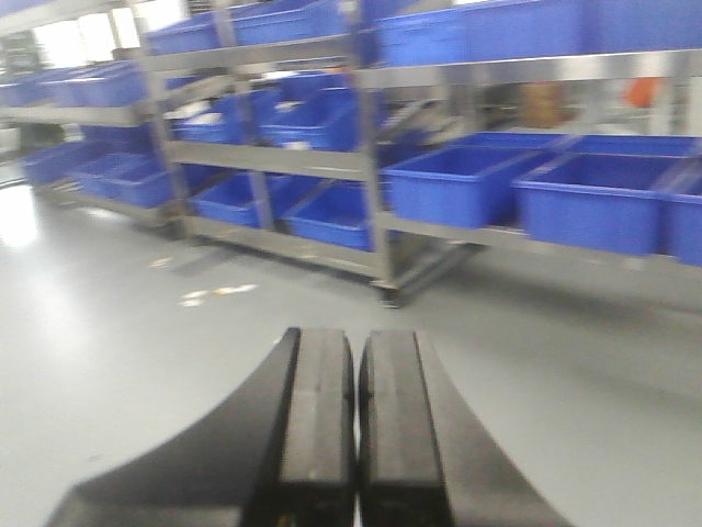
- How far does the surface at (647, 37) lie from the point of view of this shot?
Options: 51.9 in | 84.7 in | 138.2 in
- 51.9 in
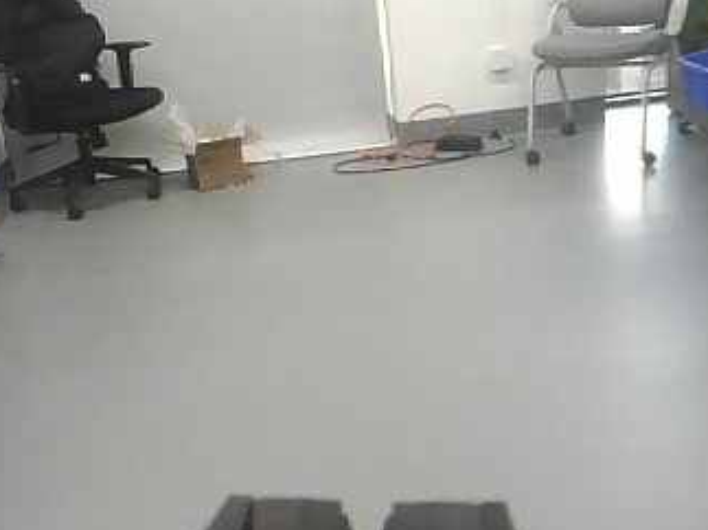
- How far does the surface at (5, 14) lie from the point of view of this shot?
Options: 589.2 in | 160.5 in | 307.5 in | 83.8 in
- 160.5 in
